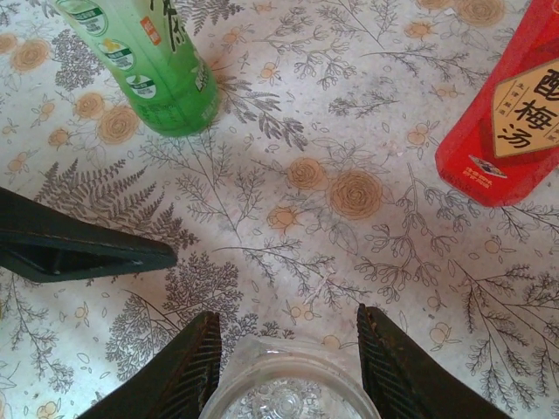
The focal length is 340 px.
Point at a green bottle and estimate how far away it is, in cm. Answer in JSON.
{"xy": [138, 38], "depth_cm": 19.3}
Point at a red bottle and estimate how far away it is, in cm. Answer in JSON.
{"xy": [500, 150], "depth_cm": 18.0}
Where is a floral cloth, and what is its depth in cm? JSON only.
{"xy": [307, 209], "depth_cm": 25.0}
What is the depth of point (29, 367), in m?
0.238
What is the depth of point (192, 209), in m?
0.262
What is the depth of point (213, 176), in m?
0.269
